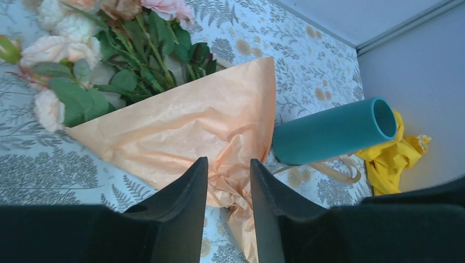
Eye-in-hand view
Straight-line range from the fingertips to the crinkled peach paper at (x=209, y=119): 21.4 cm.
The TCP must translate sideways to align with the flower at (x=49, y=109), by 21.3 cm to the left.
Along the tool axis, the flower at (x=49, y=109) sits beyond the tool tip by 11.4 cm.
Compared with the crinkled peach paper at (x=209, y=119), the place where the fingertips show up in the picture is lower.
